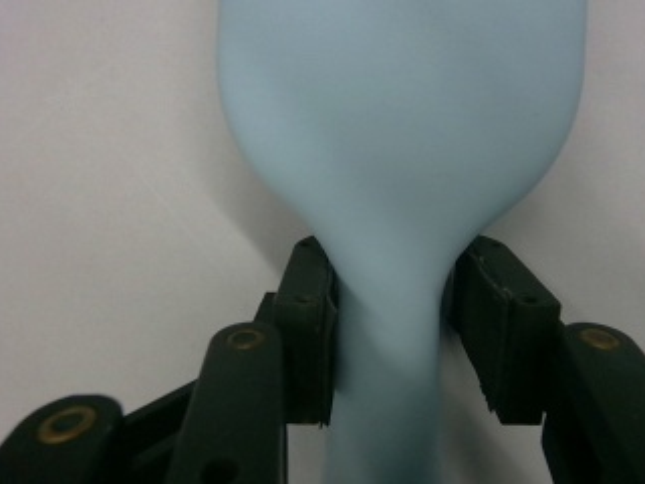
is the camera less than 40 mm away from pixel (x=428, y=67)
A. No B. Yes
A
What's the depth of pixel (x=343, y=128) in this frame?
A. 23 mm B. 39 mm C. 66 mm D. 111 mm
C
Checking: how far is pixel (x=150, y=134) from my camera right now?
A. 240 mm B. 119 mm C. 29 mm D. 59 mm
B
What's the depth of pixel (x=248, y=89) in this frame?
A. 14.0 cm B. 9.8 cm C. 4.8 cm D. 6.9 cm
D
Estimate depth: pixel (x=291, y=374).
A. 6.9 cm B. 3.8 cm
A
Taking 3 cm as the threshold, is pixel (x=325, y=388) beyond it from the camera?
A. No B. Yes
B
